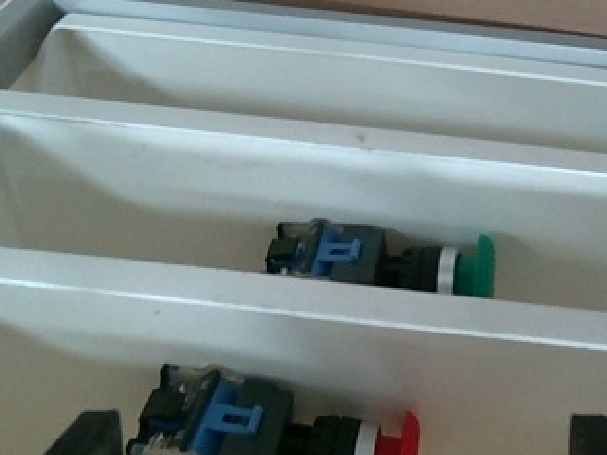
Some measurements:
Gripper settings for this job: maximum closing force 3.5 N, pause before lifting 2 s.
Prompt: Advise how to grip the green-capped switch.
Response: Grip its dark body gently, avoiding the cap

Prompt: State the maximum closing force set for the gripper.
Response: The maximum closing force is set to 3.5 N.

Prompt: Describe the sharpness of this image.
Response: Slightly soft and grainy

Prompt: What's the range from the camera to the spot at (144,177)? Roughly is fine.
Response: Depth: 27 centimetres.

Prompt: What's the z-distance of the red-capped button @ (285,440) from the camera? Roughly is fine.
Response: Close to 22 centimetres.

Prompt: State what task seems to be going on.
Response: Picking or sorting push-button switches in a divided tray

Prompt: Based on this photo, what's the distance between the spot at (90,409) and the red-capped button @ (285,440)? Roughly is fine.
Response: They're about 6 centimetres apart.

